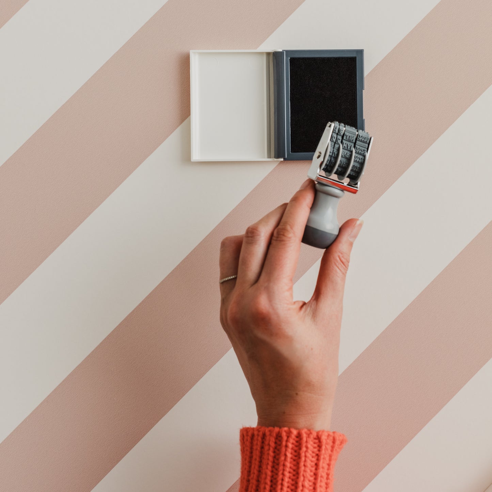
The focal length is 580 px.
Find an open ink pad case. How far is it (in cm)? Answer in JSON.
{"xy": [271, 101], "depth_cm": 47.1}
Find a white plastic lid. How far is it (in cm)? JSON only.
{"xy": [231, 105], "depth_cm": 47.0}
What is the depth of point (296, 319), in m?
0.375
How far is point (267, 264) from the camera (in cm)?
37.9
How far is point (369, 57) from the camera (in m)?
0.472
